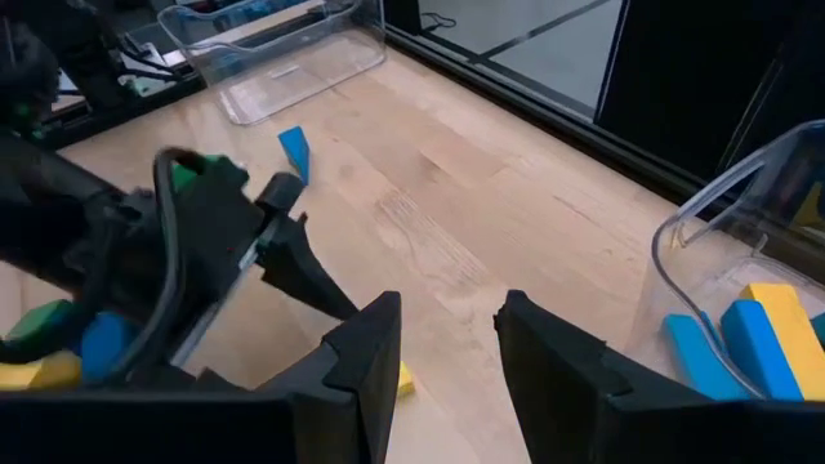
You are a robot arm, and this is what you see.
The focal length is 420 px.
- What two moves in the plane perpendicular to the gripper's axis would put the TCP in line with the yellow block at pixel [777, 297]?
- right by 21.3 cm; down by 7.1 cm
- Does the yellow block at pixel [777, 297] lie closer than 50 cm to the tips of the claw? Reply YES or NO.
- YES
